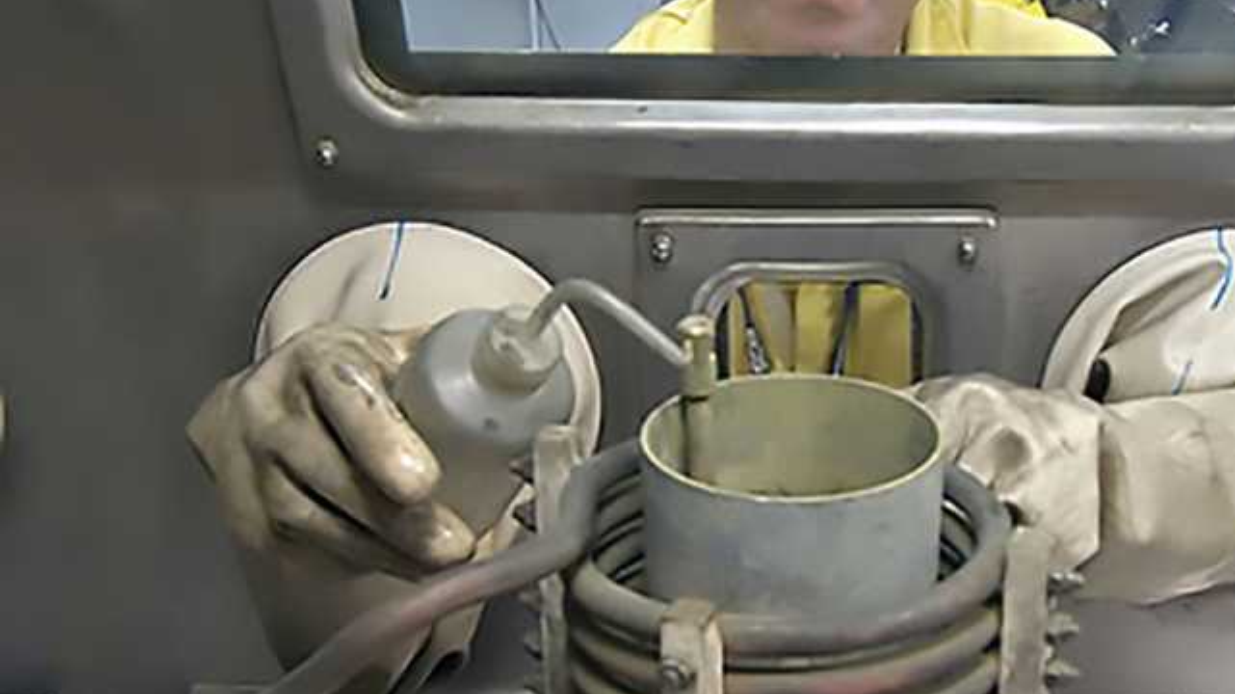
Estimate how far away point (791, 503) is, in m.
0.670
